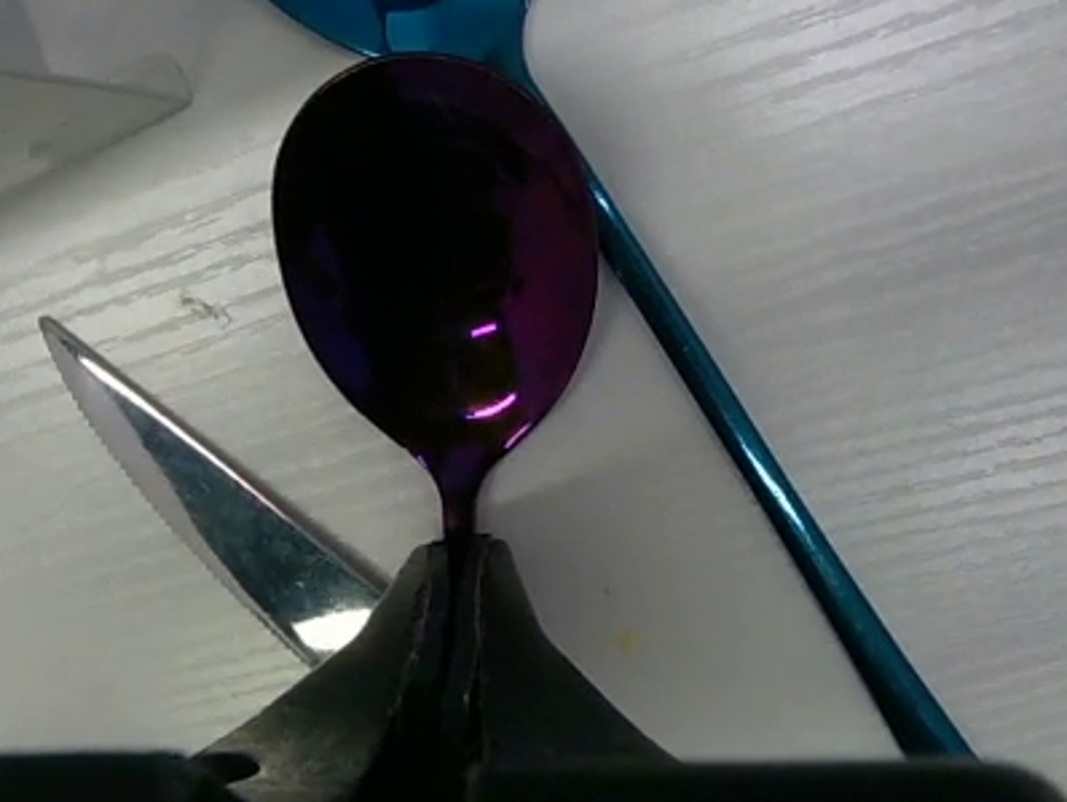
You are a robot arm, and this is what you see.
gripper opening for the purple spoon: 3.8 centimeters
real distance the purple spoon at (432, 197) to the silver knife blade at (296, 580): 6.2 centimeters
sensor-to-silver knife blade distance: 15.2 centimeters
